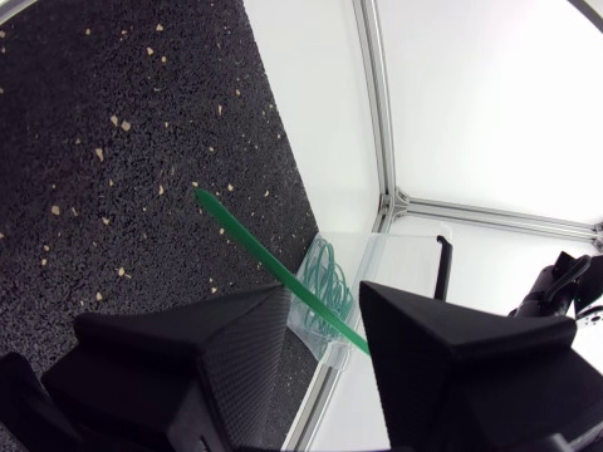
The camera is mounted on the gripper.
Compare point (437,152) with point (230,206): which one is closer to the camera?
(A) point (437,152)
(B) point (230,206)
B

How far apart are point (437,152) and point (436,273) in real space, point to point?
(A) 23.8 cm
(B) 47.8 cm
(C) 33.7 cm
(D) 16.8 cm
B

Give the range difference of point (449,103) relative to point (417,276).
(A) 12.6 cm
(B) 24.2 cm
B

Need to know if point (436,273) is further from the camera than point (130,190).
(A) No
(B) Yes
B

For this image, determine the depth of point (225,30).
(A) 8.7 cm
(B) 36.6 cm
(C) 17.9 cm
(D) 4.3 cm
C

